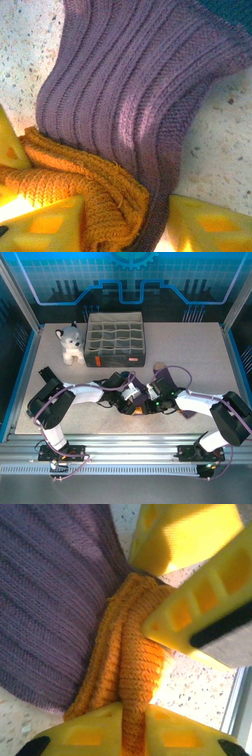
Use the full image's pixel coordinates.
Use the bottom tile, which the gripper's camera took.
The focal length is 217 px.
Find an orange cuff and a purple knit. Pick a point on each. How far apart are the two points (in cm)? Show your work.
Orange cuff: pixel (130, 648), depth ≈ 9.0 cm
Purple knit: pixel (25, 587), depth ≈ 8.2 cm
Difference across the image ≈ 4.7 cm
Depth difference = 9.0 - 8.2 = 0.8 cm
Distance = √(difference across the image² + depth difference²) = √(4.7² + 0.8²) = 4.8 cm
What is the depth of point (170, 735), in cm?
6.9
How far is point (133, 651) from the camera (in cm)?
8.9
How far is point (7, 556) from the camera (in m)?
0.079
